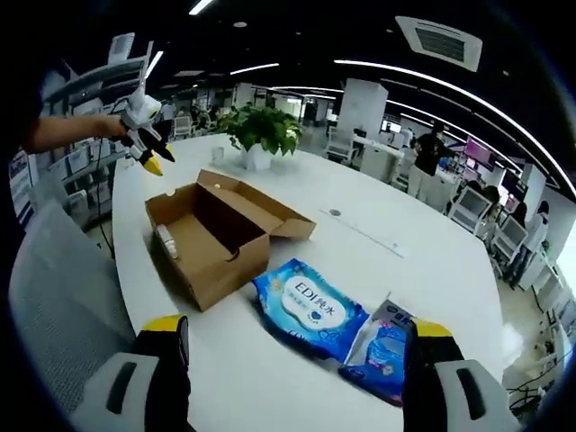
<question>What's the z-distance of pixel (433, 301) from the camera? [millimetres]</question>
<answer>338 millimetres</answer>
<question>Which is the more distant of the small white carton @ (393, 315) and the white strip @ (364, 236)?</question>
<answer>the white strip</answer>
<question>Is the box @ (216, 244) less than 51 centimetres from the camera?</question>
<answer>yes</answer>
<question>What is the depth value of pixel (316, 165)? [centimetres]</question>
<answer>102.1 centimetres</answer>
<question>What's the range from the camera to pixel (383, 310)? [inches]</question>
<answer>10.7 inches</answer>
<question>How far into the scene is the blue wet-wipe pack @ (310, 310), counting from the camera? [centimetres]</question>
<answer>26.3 centimetres</answer>
